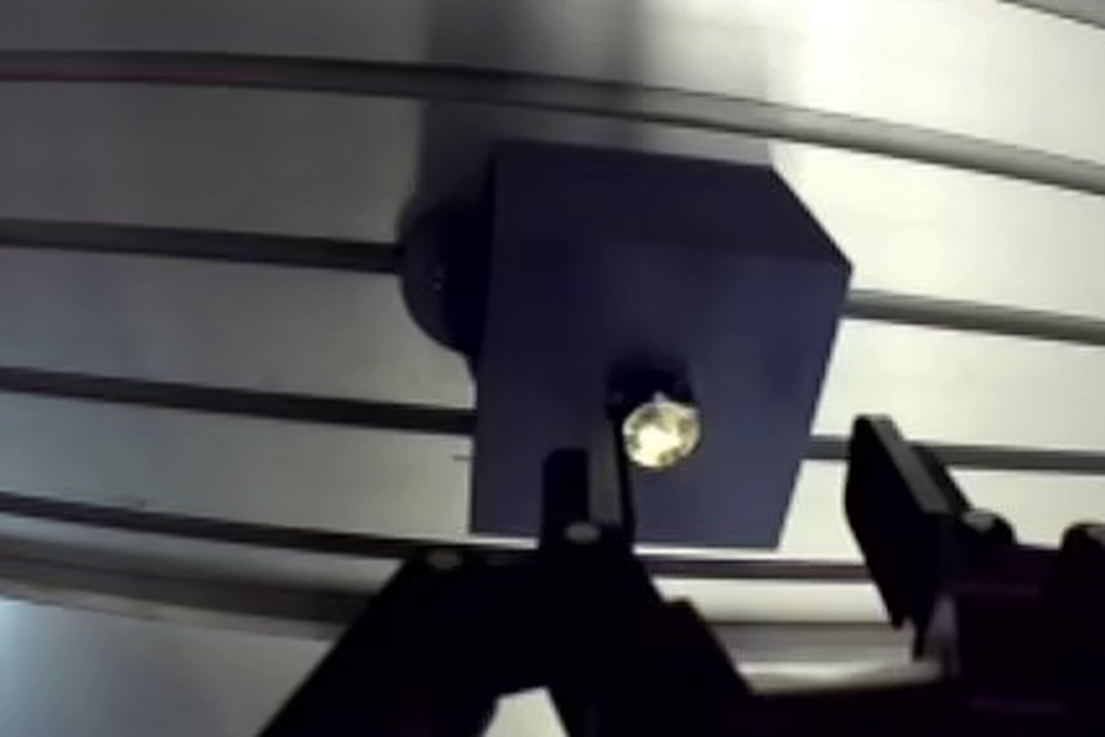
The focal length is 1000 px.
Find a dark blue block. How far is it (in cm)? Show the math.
Location: (670, 271)
Edge pixels: (483, 336), (827, 364)
Apparent span = √((827 − 483)² + (364 − 336)²) = 345 px
True span ≈ 7.3 cm
Distance = focal length × true span / apparent span = 1000 × 7.3 / 345 = 21.2 cm
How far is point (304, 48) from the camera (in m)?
0.238
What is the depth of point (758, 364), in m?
0.207
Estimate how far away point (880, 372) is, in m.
0.292
